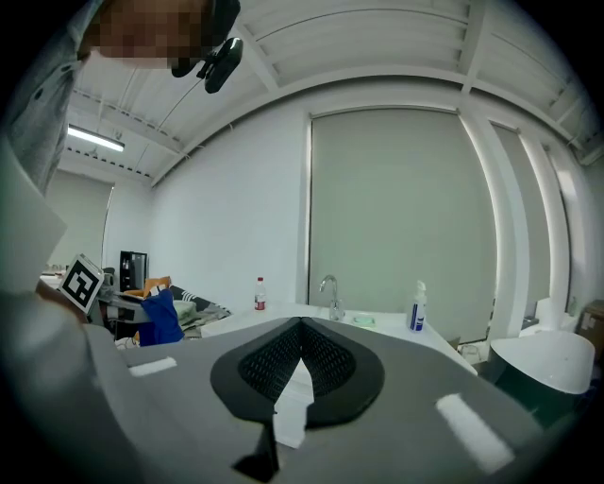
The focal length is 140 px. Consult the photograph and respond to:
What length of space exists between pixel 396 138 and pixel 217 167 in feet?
6.000

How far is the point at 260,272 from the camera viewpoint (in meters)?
1.020

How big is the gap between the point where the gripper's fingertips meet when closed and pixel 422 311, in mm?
731

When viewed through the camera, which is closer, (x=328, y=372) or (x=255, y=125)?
(x=328, y=372)

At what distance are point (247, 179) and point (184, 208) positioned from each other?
1.218 metres

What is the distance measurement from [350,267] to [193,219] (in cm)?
177.8

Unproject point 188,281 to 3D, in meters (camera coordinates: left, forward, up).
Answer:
(1.370, 1.419, -0.444)

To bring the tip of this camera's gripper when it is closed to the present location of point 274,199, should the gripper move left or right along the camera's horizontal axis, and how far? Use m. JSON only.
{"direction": "left", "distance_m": 0.206}

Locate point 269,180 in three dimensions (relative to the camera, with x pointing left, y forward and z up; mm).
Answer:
(266, 1078, 517)

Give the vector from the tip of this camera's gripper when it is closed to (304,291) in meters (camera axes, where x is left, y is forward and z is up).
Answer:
(-0.021, 0.905, -0.293)

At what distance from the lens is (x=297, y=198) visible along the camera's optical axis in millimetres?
968

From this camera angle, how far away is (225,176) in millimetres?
1311

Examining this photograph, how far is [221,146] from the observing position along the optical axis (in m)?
1.437

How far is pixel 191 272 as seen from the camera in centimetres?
140.3

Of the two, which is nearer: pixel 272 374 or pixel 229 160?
pixel 272 374

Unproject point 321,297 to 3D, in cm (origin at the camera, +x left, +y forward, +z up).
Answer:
(-14.0, 101.2, -39.2)

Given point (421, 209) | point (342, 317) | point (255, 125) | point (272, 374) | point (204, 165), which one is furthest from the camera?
point (204, 165)

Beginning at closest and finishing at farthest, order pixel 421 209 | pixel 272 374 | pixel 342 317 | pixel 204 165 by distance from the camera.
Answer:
1. pixel 272 374
2. pixel 342 317
3. pixel 421 209
4. pixel 204 165

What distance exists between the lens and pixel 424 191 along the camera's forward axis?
804mm

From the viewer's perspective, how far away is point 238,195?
119.5 cm

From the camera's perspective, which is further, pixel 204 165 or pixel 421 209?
pixel 204 165

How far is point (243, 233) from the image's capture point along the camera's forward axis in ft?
3.679

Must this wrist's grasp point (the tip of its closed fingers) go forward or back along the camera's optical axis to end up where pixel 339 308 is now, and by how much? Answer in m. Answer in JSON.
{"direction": "forward", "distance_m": 0.600}

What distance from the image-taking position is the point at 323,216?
106.2 centimetres

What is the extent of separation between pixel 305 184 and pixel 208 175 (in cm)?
129.6

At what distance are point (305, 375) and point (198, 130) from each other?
2.755m

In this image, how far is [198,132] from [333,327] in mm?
2668
